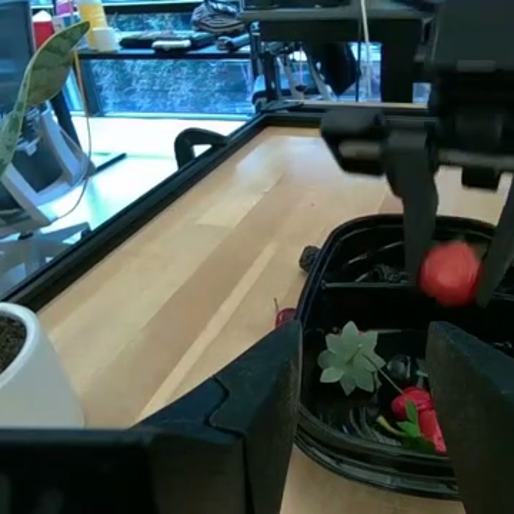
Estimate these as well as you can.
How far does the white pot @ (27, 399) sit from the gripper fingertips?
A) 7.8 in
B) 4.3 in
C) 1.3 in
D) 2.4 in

A

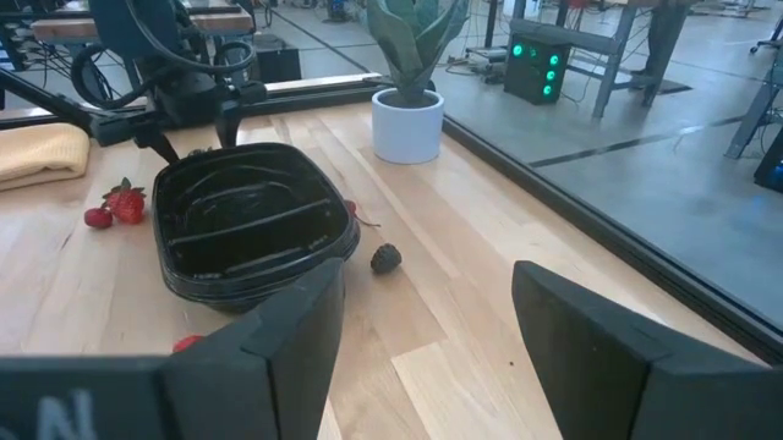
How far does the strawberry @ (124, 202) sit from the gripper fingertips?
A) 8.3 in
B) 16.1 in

B

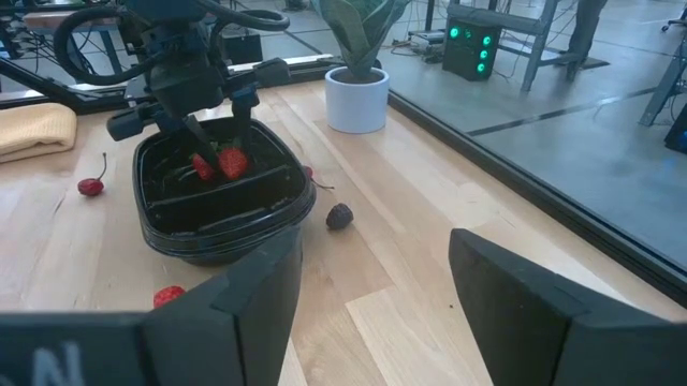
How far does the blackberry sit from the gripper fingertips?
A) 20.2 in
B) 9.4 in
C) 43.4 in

B

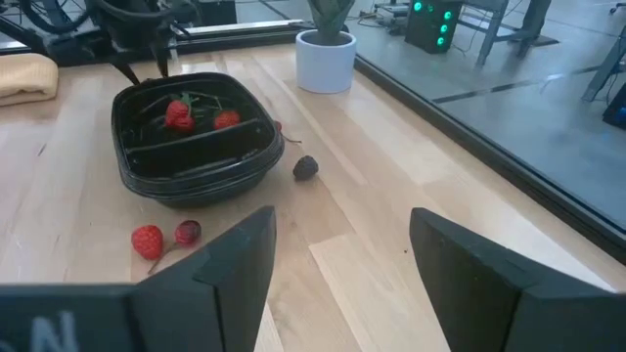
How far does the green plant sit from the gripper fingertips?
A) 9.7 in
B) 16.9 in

B

